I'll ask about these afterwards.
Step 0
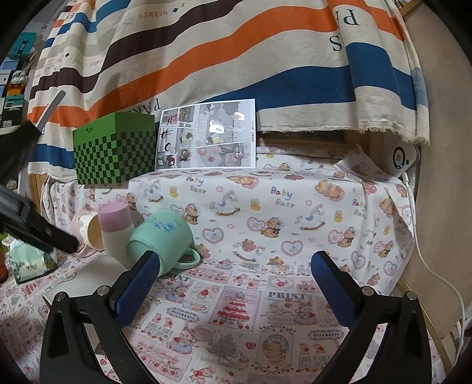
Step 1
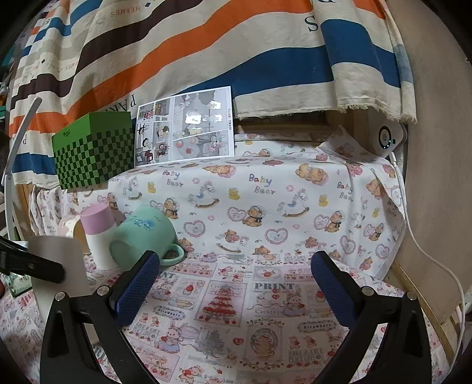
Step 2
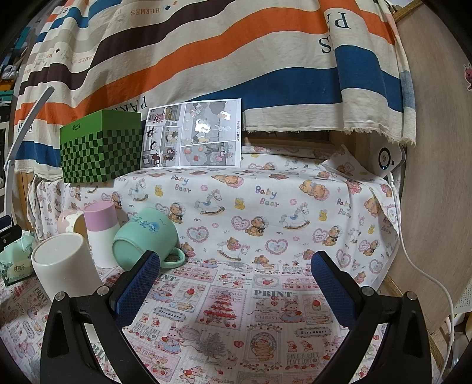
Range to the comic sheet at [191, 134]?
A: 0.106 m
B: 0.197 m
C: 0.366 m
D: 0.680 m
C
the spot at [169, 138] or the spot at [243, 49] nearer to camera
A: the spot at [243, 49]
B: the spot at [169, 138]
A
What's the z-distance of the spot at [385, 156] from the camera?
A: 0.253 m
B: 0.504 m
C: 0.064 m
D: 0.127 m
A
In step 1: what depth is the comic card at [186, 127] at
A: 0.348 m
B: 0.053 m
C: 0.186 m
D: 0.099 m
A
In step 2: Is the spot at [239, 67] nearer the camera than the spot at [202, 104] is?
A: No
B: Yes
B
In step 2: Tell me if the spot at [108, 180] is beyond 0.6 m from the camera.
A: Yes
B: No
B
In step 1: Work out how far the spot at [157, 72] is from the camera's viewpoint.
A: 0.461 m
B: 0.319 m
B
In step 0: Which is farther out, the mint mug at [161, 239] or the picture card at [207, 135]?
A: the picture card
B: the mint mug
A
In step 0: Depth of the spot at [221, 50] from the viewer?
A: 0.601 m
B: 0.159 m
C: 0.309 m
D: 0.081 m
C
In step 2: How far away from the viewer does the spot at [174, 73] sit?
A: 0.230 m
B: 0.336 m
B
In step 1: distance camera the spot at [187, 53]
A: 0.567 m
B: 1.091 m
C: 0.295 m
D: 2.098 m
C
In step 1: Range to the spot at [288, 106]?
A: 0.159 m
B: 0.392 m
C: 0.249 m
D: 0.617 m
C
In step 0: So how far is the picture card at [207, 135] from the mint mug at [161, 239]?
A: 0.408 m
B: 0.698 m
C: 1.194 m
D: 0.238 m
D
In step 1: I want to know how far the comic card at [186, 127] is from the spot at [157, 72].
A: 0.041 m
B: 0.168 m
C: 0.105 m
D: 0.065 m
B
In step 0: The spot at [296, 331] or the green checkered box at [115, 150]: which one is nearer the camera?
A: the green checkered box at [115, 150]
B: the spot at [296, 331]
B
